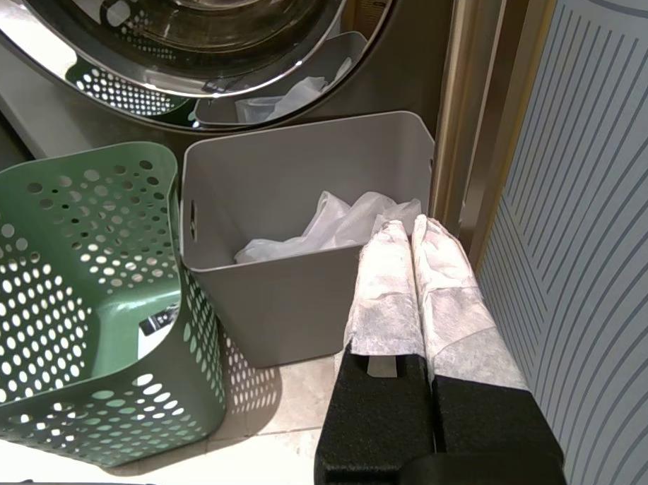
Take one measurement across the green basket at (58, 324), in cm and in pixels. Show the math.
Actual size ≈ 42.2 cm
Opposite edges: (27, 162), (85, 461)
Size in the image = √((85 − 27)² + (461 − 162)²) = 305 px
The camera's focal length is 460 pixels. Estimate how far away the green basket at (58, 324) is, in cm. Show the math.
Distance = focal length × actual size ÷ size in the image = 460 × 42.2 ÷ 305 = 63.6 cm
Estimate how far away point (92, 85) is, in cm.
63.6
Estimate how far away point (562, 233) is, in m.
0.300
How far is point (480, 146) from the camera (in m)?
0.291
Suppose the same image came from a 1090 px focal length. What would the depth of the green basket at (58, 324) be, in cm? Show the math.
Distance = focal length × actual size ÷ size in the image = 1090 × 42.2 ÷ 305 = 150.8 cm
